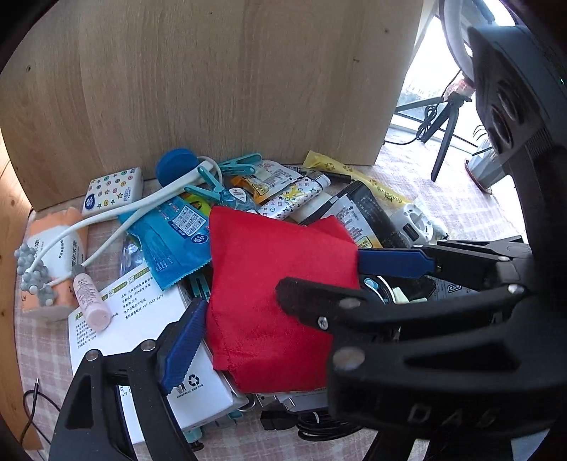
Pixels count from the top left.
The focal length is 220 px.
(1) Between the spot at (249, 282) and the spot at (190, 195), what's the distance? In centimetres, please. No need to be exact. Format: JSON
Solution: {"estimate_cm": 14}
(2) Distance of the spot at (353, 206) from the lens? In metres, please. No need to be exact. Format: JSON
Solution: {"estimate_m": 0.18}
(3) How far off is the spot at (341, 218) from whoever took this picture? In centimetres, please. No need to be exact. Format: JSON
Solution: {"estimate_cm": 18}
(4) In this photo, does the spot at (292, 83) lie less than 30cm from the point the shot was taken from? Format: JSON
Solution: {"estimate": true}
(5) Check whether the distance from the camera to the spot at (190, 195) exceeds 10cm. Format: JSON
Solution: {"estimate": true}
